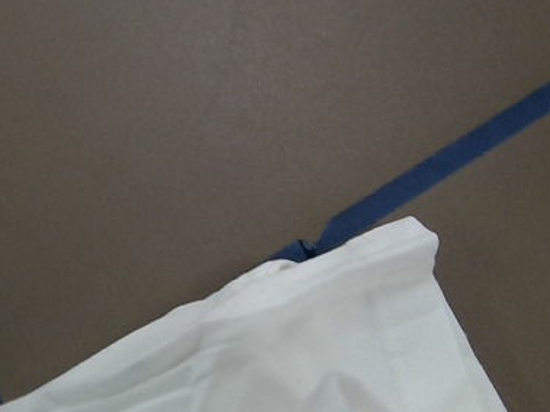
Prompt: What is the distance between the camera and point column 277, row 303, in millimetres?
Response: 228

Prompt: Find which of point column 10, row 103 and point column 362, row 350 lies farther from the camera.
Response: point column 10, row 103

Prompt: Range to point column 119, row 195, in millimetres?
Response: 253

